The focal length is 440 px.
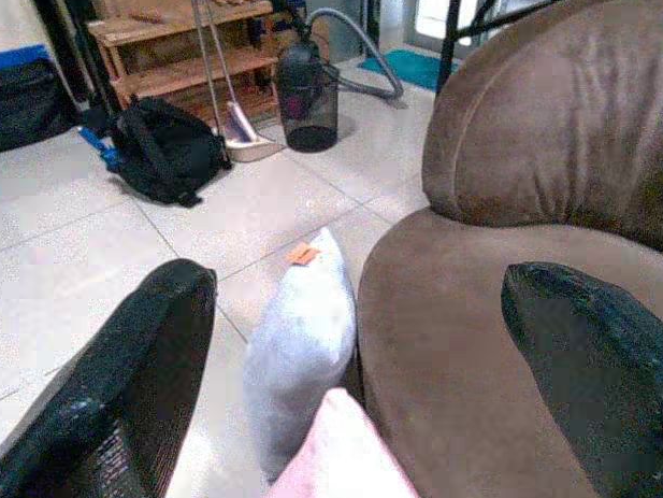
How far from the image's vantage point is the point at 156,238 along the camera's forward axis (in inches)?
48.99

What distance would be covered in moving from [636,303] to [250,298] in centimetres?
102.6

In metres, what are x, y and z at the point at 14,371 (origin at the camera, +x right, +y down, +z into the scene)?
(-0.675, 0.261, 0.920)

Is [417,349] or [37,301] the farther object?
[37,301]

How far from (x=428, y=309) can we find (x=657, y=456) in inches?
19.14

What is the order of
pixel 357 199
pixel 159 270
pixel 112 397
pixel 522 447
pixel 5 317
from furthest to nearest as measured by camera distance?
pixel 357 199, pixel 5 317, pixel 522 447, pixel 159 270, pixel 112 397

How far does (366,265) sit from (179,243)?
2.422 feet

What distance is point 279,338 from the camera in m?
0.578

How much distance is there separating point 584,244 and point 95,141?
1307mm

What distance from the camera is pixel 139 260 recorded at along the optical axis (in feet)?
3.850

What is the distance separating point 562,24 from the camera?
0.583 meters

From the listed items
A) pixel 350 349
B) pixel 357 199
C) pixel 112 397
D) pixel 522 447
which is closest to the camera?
pixel 112 397

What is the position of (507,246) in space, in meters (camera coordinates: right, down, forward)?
(0.254, -0.003, 0.626)

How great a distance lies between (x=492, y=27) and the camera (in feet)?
3.660

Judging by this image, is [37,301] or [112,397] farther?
[37,301]

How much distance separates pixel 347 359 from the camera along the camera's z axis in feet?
1.744

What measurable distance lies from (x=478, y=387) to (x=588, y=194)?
1.225ft

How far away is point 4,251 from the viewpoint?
4.006ft

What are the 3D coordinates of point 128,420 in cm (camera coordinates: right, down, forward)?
(-2.8, 2.4, 6.1)

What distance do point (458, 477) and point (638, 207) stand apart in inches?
18.79

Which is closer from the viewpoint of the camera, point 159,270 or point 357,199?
point 159,270

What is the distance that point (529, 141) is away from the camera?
1.996 ft

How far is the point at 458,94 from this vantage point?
2.021 feet
